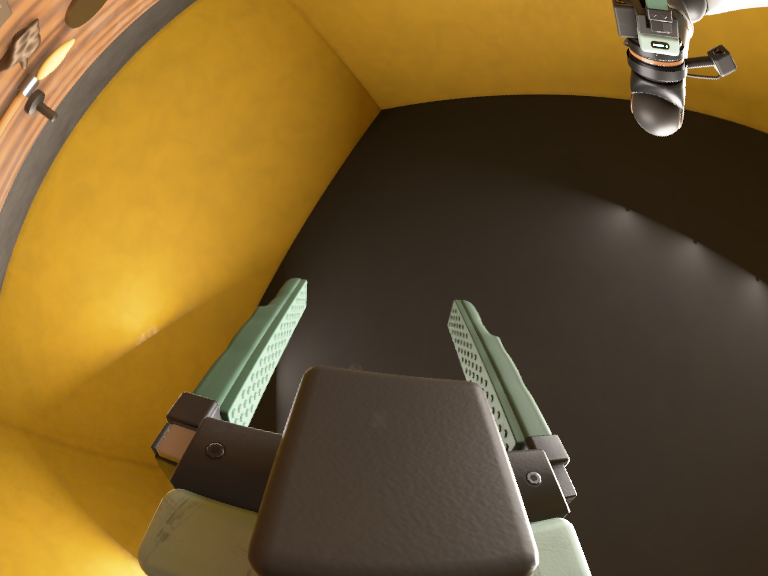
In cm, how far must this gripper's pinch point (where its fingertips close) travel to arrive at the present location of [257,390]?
8.8

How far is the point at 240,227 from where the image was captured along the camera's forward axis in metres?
3.453

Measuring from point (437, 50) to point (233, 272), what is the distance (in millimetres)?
3754

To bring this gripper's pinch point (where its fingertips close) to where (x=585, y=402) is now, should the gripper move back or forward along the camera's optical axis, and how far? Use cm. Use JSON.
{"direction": "forward", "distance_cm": 136.6}

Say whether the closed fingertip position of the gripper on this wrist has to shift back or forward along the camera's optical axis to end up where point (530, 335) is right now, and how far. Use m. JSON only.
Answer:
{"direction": "forward", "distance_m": 1.759}

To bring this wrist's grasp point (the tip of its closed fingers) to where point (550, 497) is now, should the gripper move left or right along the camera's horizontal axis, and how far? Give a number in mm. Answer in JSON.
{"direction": "right", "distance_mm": 38}

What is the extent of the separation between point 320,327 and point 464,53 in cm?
354.6

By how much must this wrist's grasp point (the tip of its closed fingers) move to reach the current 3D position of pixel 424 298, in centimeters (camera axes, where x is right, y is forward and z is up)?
(34.0, 236.8, -7.9)

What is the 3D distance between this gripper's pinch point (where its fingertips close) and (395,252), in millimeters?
2792

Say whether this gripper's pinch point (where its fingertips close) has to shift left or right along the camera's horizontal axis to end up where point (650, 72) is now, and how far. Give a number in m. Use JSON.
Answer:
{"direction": "right", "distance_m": 0.258}

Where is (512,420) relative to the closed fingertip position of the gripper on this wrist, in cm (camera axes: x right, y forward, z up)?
(4.3, -8.5, -3.3)

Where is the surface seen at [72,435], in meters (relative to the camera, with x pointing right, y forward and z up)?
(-3.940, 2.089, -1.866)

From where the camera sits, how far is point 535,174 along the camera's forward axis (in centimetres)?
242.0

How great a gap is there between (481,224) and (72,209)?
407.8cm

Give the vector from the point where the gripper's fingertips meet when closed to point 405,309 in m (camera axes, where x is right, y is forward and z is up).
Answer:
(0.185, 2.425, -0.174)

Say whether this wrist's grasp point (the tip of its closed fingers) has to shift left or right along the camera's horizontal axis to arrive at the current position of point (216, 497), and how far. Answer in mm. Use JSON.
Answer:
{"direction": "left", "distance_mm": 27}

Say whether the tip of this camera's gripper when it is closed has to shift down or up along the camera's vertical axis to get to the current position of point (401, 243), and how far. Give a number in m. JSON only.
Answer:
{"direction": "up", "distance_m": 0.439}

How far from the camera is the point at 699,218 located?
1.406 meters

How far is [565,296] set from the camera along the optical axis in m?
1.889

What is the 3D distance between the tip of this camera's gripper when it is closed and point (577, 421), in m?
1.981
